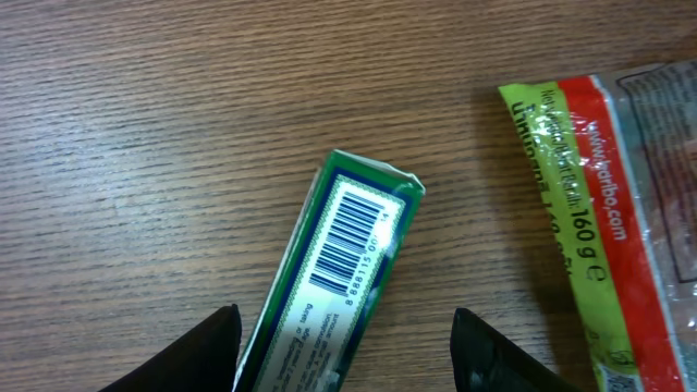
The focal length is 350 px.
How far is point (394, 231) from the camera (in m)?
0.093
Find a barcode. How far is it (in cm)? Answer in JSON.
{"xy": [354, 221], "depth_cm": 9.2}
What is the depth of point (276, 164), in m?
0.120
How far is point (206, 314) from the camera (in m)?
0.121
